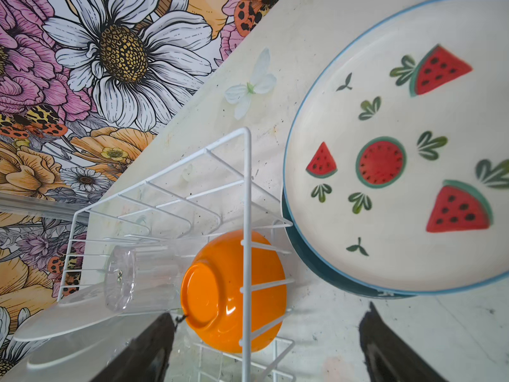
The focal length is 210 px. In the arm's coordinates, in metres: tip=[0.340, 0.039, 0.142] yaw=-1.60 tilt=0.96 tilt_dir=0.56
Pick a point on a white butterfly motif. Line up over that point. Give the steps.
White butterfly motif: pixel (251, 88)
Where the gripper would land: (354, 295)
Offset right in the picture ≈ -0.129 m
Offset up in the picture ≈ 0.288 m
Picture right, in the arm's axes = (cos(yaw), sin(yaw)) = (cos(-1.60), sin(-1.60)) = (-0.029, -1.000)
Picture up, in the arm's axes = (-sin(yaw), cos(yaw)) = (1.000, -0.029)
Move = offset right × picture right + offset up × picture up = -0.129 × (-0.029, -1.000) + 0.288 × (1.000, -0.029) = (0.292, 0.121) m
New position = tip + move = (0.340, 0.039) + (0.292, 0.121) = (0.632, 0.160) m
Distance to move = √(0.292² + 0.121²) = 0.316 m
Lined up before moving (within 0.02 m)? 0.316 ≥ 0.02, so no
